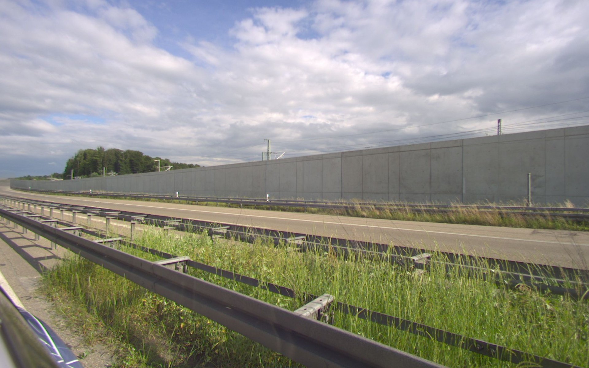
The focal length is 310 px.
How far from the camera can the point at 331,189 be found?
28876 millimetres

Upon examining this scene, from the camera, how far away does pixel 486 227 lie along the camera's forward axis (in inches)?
554

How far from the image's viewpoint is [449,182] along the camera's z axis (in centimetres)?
2223

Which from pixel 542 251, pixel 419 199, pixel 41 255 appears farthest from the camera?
pixel 419 199

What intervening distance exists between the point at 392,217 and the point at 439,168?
23.1ft

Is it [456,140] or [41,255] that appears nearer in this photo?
[41,255]

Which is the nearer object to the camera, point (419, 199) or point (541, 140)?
point (541, 140)

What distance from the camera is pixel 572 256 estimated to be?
7.30 m

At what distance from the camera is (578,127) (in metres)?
17.7

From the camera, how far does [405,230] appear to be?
40.4 feet

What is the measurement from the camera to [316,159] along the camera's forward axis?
30.2 m

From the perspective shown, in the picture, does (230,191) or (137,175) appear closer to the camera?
(230,191)

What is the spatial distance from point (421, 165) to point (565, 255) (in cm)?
1682

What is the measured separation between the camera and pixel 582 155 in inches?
692

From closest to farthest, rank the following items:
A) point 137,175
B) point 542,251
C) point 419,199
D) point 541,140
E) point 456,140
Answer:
point 542,251, point 541,140, point 456,140, point 419,199, point 137,175

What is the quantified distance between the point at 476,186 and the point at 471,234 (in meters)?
12.0

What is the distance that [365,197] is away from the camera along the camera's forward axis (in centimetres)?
2654

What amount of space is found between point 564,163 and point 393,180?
1039 cm

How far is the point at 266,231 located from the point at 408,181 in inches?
647

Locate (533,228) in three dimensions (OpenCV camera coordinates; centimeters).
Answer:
(1100, 200, 1386)

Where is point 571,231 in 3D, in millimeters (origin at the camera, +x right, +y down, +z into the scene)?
(11648, 1941, 12643)

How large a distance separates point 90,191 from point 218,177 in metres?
43.5

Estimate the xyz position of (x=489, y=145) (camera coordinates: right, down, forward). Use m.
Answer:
(13.43, -2.46, 20.61)
